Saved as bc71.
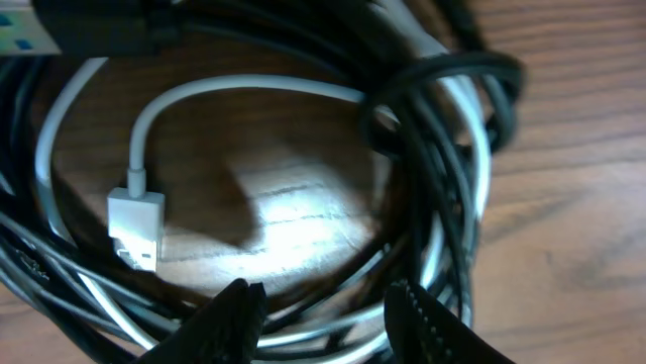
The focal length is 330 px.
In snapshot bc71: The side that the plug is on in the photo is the left.
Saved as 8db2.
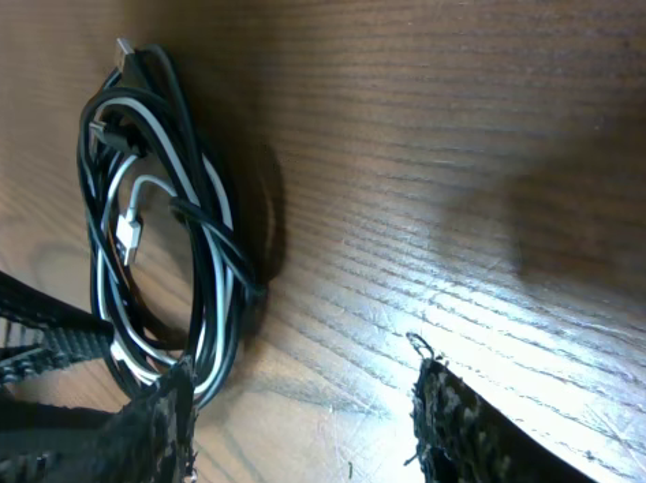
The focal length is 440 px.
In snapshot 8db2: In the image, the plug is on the left.
